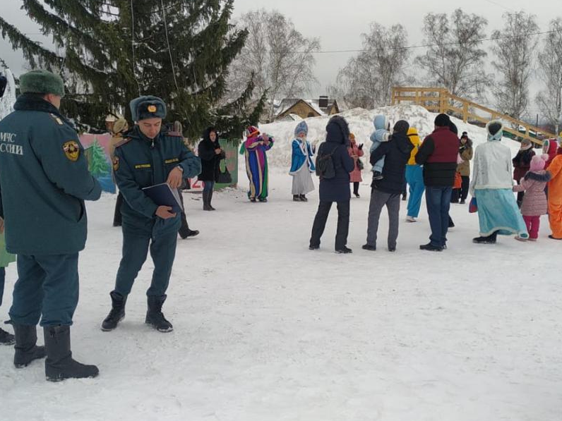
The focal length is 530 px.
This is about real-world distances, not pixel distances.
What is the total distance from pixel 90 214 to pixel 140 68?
4.03 m

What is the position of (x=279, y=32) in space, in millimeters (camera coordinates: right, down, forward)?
(-80, -13145, 39114)

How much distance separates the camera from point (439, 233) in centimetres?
762

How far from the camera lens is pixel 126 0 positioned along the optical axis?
1149 centimetres

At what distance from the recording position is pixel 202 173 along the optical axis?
11.4 meters

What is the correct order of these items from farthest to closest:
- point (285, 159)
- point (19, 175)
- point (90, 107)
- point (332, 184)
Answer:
point (285, 159)
point (90, 107)
point (332, 184)
point (19, 175)

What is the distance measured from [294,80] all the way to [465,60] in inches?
492

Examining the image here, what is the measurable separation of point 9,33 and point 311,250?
9206 millimetres

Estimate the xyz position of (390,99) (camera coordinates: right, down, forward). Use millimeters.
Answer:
(8642, -8790, 42416)

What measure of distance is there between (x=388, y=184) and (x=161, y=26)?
7920 mm

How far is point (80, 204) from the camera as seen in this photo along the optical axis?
3.26 meters

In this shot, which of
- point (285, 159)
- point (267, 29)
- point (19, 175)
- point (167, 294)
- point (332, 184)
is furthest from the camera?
point (267, 29)

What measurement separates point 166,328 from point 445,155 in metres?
5.21

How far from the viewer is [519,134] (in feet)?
93.1

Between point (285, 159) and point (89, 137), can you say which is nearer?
point (89, 137)

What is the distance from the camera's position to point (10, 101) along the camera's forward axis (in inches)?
509

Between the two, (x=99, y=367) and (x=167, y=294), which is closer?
(x=99, y=367)

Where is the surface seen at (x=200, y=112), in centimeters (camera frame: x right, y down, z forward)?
(-184, -225, 1214)

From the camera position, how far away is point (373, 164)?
7639mm

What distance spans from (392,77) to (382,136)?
3653 cm

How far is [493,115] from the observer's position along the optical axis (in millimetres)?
31090

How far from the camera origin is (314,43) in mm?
40725

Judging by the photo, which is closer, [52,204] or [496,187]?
[52,204]
